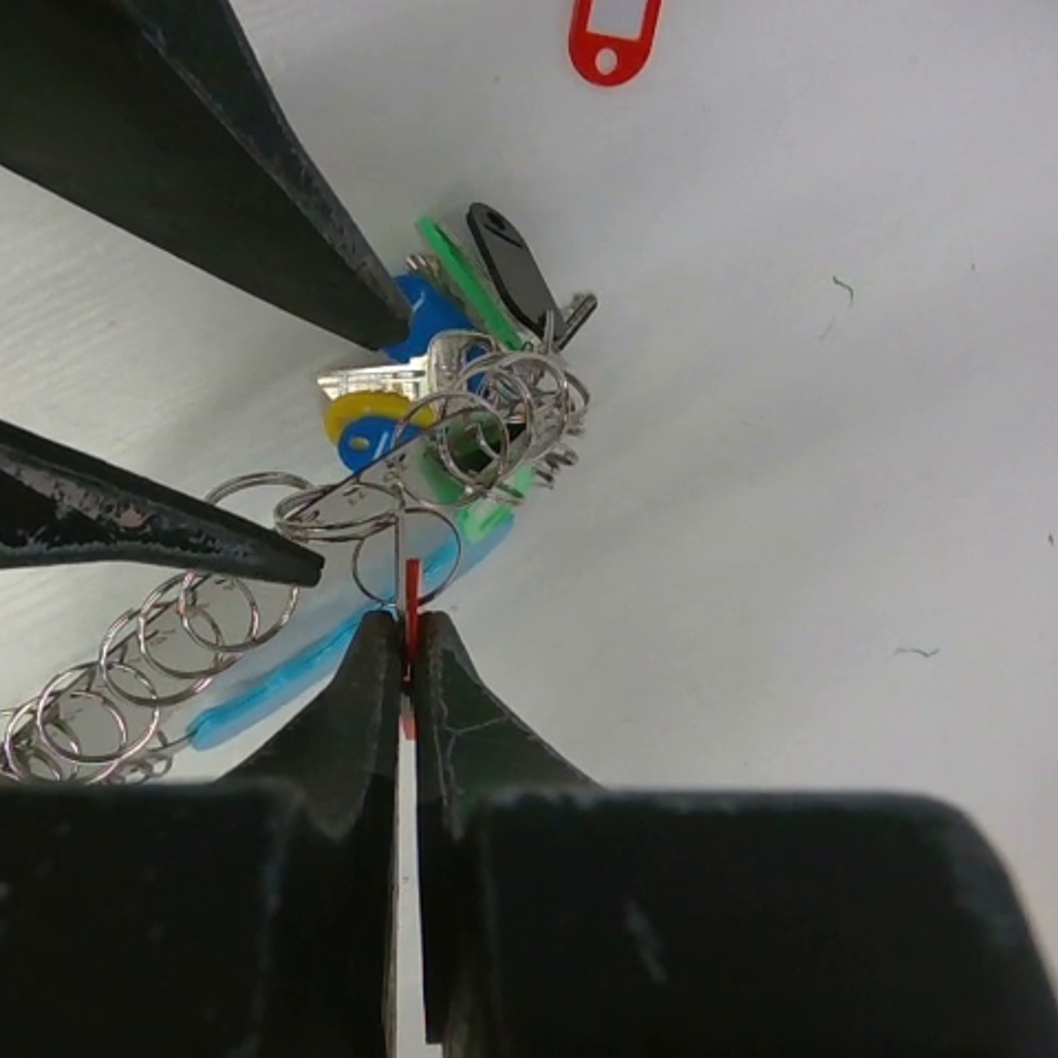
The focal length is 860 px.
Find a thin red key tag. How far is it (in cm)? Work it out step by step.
Pixel: (611, 34)
Endpoints: (569, 44), (653, 44)
Span in the image = 653 - 569 = 84 px
Physical span ≈ 2.2 cm
Distance from the camera = focal length · physical span / span in the image = 860 · 2.2 / 84 = 22.5 cm
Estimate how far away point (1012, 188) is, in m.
0.249
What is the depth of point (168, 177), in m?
0.098
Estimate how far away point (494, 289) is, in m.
0.232
